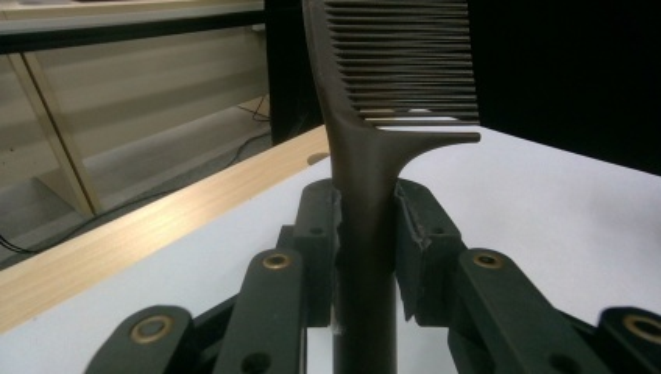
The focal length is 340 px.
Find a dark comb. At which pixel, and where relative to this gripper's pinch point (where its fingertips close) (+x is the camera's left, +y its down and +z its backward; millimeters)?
(367, 156), offset (1, -15, 32)

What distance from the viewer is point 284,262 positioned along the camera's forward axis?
69 mm

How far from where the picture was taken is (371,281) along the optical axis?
85 mm

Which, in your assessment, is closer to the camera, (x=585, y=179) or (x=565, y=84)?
(x=585, y=179)

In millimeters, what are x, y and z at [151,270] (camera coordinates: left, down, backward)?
(153, 71, -289)

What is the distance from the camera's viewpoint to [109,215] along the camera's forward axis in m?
1.334

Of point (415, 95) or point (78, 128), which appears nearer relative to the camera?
point (415, 95)

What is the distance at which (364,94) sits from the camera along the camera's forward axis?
8.4cm

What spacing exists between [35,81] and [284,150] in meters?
1.016

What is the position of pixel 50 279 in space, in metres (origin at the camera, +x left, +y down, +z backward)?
(0.252, 0.083, -0.302)

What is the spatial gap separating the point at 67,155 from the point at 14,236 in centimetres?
36.5

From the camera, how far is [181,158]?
67.60 inches

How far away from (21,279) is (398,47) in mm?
383

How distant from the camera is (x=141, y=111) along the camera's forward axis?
133.2 centimetres

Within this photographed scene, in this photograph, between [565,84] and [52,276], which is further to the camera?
[565,84]

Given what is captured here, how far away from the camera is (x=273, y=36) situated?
1258mm

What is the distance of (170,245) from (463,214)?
305mm

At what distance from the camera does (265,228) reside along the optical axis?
13.34 inches
